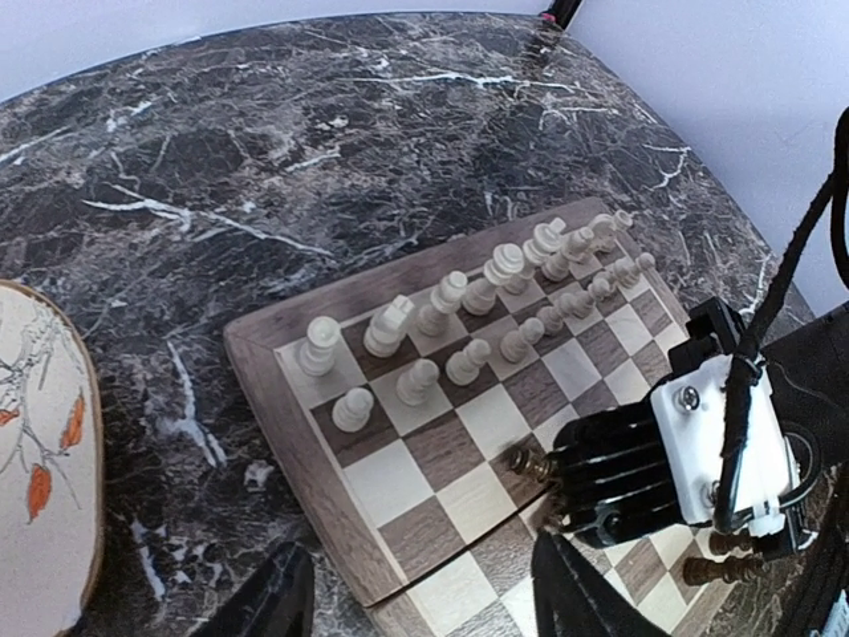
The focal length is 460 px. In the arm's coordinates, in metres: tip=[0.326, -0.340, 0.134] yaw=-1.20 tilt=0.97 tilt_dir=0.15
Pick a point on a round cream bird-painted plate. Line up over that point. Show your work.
Round cream bird-painted plate: at (51, 427)
Spot straight below the gripper: (355, 558)
Offset right in the image ≈ -0.151 m
Offset up in the image ≈ 0.040 m
Image right, in the arm's axes = (cos(yaw), sin(yaw)) = (cos(-1.20), sin(-1.20)) = (0.362, -0.932)
Image up, in the arm's axes = (-sin(yaw), cos(yaw)) = (0.932, 0.362)
Move = offset right × image right + offset up × image up = -0.151 × (0.362, -0.932) + 0.040 × (0.932, 0.362) = (-0.017, 0.155) m
Target = tip + move = (0.326, -0.340) + (-0.017, 0.155) = (0.309, -0.185) m
Distance to move = √((-0.017)² + 0.155²) = 0.156 m
Lined up before moving (within 0.02 m)? 0.156 ≥ 0.02, so no
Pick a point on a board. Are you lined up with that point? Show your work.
Board: at (402, 496)
Spot straight below the gripper: (355, 558)
Offset right in the image ≈ 0.020 m
Offset up in the image ≈ 0.027 m
Image right, in the arm's axes = (cos(yaw), sin(yaw)) = (cos(-1.20), sin(-1.20)) = (0.362, -0.932)
Image up, in the arm's axes = (-sin(yaw), cos(yaw)) = (0.932, 0.362)
Move = offset right × image right + offset up × image up = 0.020 × (0.362, -0.932) + 0.027 × (0.932, 0.362) = (0.032, -0.009) m
Target = tip + move = (0.326, -0.340) + (0.032, -0.009) = (0.358, -0.349) m
Distance to move = √(0.032² + (-0.009)²) = 0.033 m
Lined up (within 0.02 m)? 0.033 ≥ 0.02, so no
